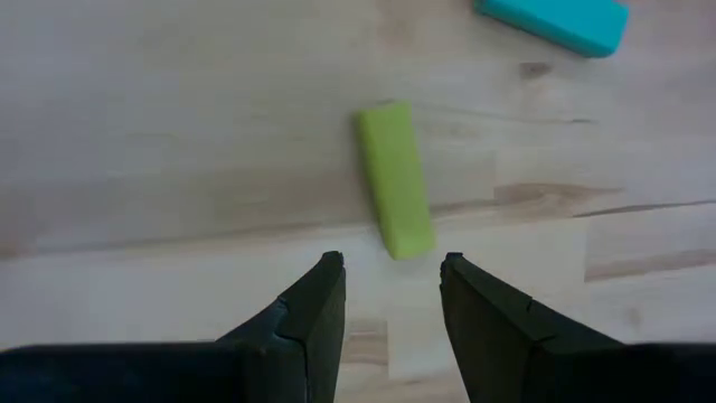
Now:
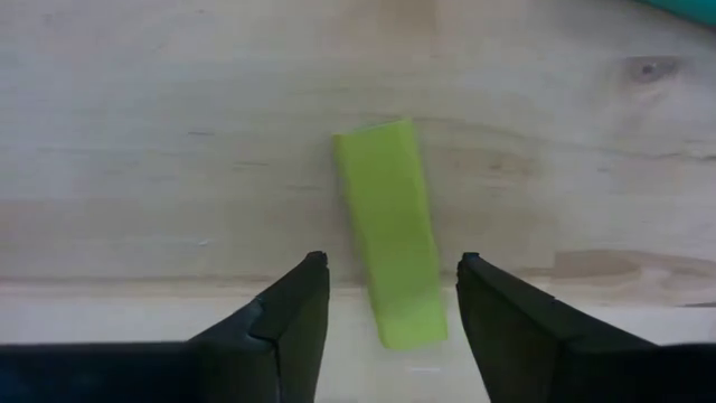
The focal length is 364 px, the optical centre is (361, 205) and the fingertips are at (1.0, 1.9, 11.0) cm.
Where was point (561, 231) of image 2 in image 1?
[496, 172]
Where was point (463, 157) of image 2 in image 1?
[433, 125]
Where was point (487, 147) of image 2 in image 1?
[447, 118]
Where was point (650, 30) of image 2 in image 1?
[530, 48]
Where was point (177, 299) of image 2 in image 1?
[238, 251]
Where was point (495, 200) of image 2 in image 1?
[455, 154]
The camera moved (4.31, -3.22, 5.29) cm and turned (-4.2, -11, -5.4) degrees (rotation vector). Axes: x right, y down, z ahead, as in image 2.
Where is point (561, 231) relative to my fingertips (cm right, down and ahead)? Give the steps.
In image 1: (496, 172)
Lens distortion: small
With the camera's turn undone = (496, 172) rotated by (4.2, 11, 5.4) degrees = (589, 158)
Shift in y = 158 - 231 = -73 px
Pixels from centre = 158 - 205 = -47 px
Depth = (focal length · move down - pixels from centre · move ahead) / shift = (364 · (-3.22) - (-47) · 5.29) / (-73) = (-1172.08 - (-248.63)) / (-73) = -923.45 / (-73) = 12.7 cm
Right of the camera = (x - centre x) · depth / focal length = (561 - 361) · 12.7 / 364 = 7.0 cm
Down from the camera = (y - centre y) · depth / focal length = (231 - 205) · 12.7 / 364 = 0.9 cm
Offset = (right, down, depth) - fingertips = (7.0, 0.9, 12.7) - (1.0, 1.9, 11.0) = (6.0, -1.0, 1.7) cm
Between the fingers? no
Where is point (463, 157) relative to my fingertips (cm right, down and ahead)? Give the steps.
In image 1: (433, 125)
Lens distortion: small
With the camera's turn undone = (433, 125) rotated by (4.2, 11, 5.4) degrees = (521, 102)
Shift in x = 521 - 463 = 58 px
Pixels from centre = 521 - 361 = 160 px
Depth = (focal length · move right - pixels from centre · move ahead) / shift = (364 · 4.31 - 160 · 5.29) / 58 = (1568.84 - 846.4) / 58 = 722.44 / 58 = 12.5 cm
Right of the camera = (x - centre x) · depth / focal length = (463 - 361) · 12.5 / 364 = 3.5 cm
Down from the camera = (y - centre y) · depth / focal length = (157 - 205) · 12.5 / 364 = -1.6 cm
Offset = (right, down, depth) - fingertips = (3.5, -1.6, 12.5) - (1.0, 1.9, 11.0) = (2.5, -3.5, 1.5) cm
Between the fingers? no
